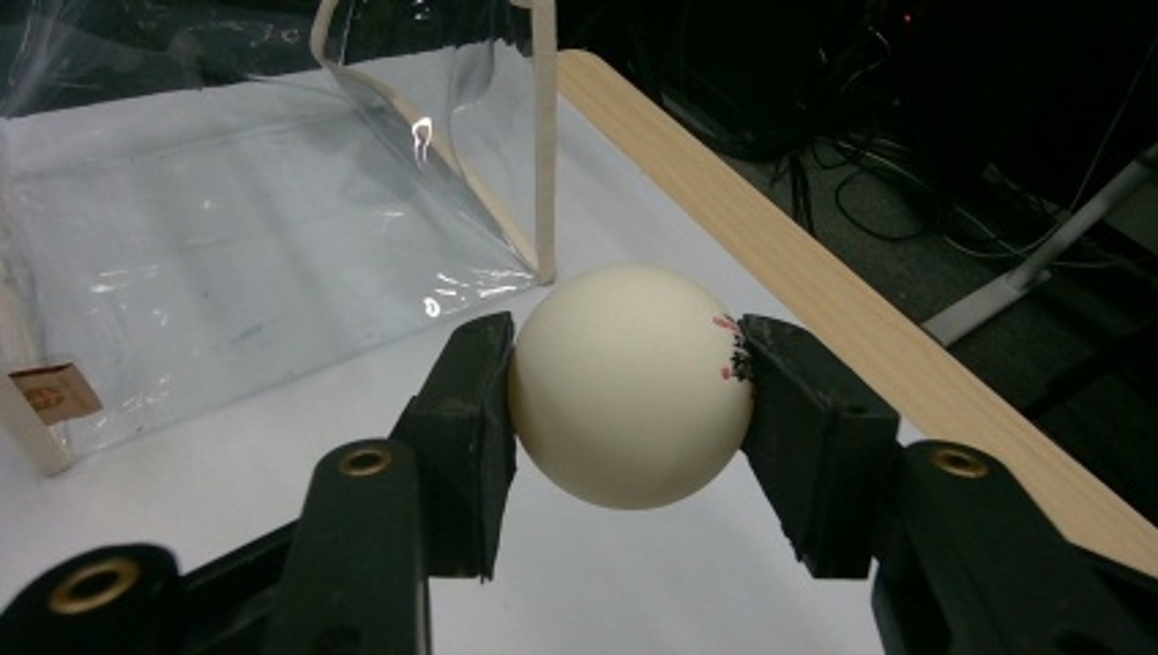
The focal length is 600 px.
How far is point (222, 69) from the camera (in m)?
0.400
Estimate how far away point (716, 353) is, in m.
0.087
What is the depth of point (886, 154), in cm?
170.1
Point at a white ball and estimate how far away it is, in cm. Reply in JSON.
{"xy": [629, 388], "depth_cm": 8.3}
